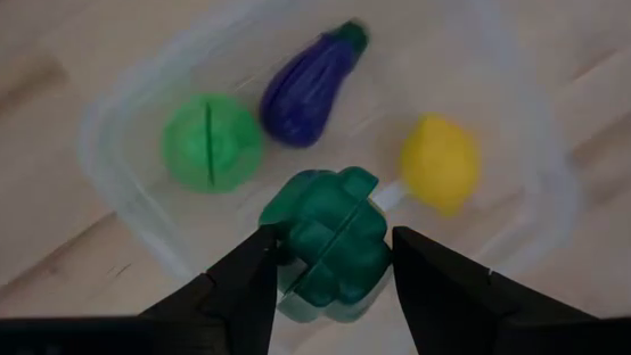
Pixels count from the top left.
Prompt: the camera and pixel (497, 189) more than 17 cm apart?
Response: Yes.

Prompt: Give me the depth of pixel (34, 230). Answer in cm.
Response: 19.7 cm.

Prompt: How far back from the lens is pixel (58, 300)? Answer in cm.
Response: 20.7 cm.

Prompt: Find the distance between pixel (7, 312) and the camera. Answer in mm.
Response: 202 mm.

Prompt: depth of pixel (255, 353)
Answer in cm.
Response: 7.8 cm.

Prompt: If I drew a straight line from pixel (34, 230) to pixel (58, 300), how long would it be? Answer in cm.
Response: 4.4 cm.

